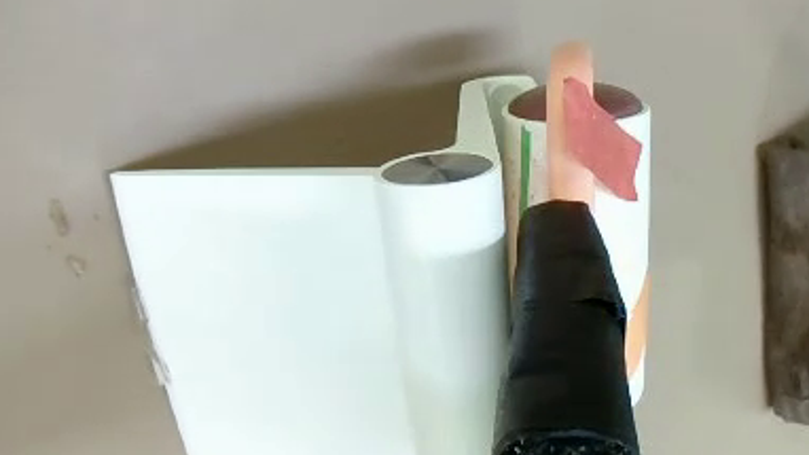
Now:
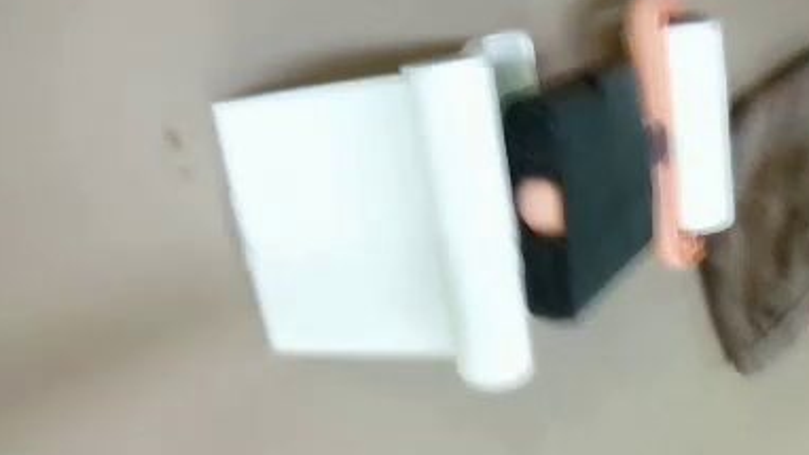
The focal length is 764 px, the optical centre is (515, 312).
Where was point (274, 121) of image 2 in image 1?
[188, 205]
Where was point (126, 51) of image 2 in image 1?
out of view
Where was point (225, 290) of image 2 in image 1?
[132, 411]
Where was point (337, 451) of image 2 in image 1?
out of view
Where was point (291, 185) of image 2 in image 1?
[211, 291]
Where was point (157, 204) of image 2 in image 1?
[40, 304]
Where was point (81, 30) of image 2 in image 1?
out of view
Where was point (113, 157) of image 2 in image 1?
out of view
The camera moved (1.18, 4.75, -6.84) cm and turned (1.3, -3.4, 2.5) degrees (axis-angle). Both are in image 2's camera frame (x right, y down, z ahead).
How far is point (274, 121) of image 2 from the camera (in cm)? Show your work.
In image 1: (188, 205)
Lens distortion: too large to triangulate
Estimated depth ≈ 25.3 cm
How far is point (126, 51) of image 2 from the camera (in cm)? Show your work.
In image 1: out of view, so can't triangulate
Estimated depth ≈ 23.7 cm
